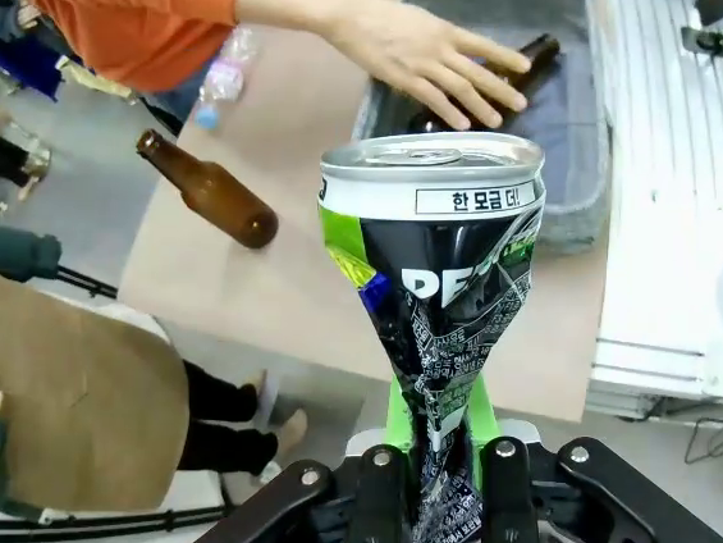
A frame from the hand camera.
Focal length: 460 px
**If you stretched a string from the Bottle bin at (579, 119) straight to the point at (561, 49), how long would it be (inches)? Answer in a sentence.**
The distance from the Bottle bin at (579, 119) to the point at (561, 49) is 4.2 inches.

**how far is the point at (641, 48) from the dark can at (433, 284) in real life
Give it in inches. Answer in a sentence.**
The vector from the dark can at (433, 284) to the point at (641, 48) has a length of 28.8 inches.

**Seen from the camera, which is farther off, the Bottle bin at (579, 119) or the point at (218, 150)? Answer in a sentence.**
As for the Bottle bin at (579, 119) and the point at (218, 150), the farther away is the point at (218, 150).

**How much distance separates the camera from the point at (671, 31) (inches)? Answer in a sentence.**
The photo places the point at (671, 31) at a depth of 22.2 inches.

**Need depth of the point at (641, 48) from the camera. Give it in inches. Answer in a sentence.**
In camera coordinates, the point at (641, 48) has a depth of 22.6 inches.

**Would you say the dark can at (433, 284) lies more than 2 inches from where the camera is?**
Yes.

**At what distance from the camera does the point at (77, 235) appear (inches)? Answer in a sentence.**
The camera is separated from the point at (77, 235) by 76.2 inches.

**Between the point at (28, 223) and the point at (312, 507), which is at greater depth? Answer in a sentence.**
Of the point at (28, 223) and the point at (312, 507), the camera is farther from the point at (28, 223).

